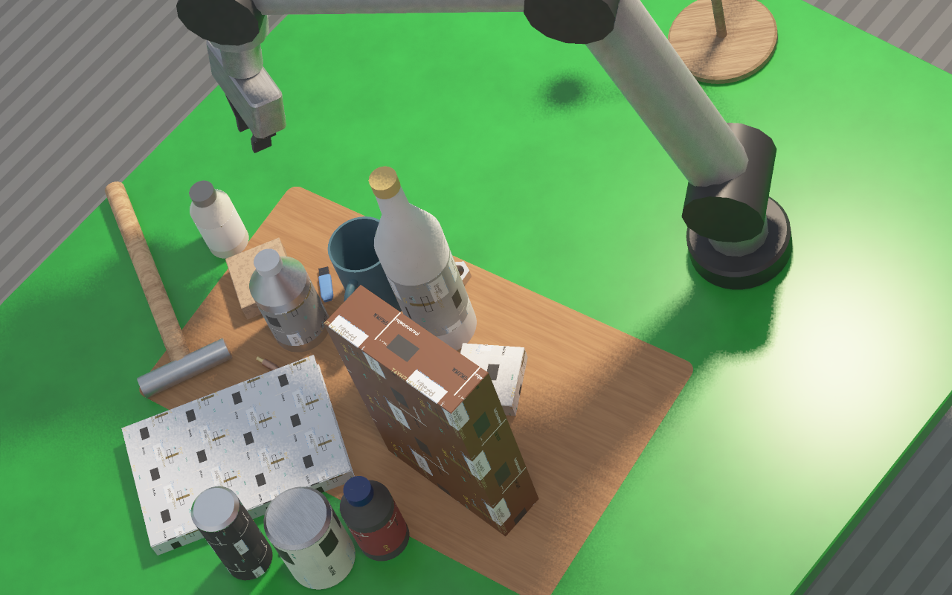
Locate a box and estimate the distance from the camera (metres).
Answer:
[433,409], 2.047 metres

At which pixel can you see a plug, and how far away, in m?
(267, 364), 2.416 m

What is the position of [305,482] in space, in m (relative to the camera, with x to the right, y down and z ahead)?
(-0.189, 0.205, 2.307)

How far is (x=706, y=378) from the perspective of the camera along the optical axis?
2300 mm

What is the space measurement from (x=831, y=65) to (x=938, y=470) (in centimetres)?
75.7

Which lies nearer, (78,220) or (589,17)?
(589,17)

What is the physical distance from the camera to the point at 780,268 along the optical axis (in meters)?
2.34

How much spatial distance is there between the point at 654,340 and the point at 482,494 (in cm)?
29.8

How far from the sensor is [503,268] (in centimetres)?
243.0

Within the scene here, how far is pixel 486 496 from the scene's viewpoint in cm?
216.7

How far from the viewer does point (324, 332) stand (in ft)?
7.95

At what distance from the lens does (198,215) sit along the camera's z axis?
96.62 inches

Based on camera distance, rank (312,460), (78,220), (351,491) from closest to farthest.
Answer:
(351,491)
(312,460)
(78,220)

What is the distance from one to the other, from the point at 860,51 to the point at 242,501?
0.91 m

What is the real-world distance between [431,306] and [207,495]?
1.068 ft

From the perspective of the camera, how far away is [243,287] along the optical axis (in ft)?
8.06

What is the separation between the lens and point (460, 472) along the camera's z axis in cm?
217.1

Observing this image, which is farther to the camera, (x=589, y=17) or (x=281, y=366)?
(x=281, y=366)

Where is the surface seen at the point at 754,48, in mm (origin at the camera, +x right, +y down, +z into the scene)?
(336, -300, 2507)
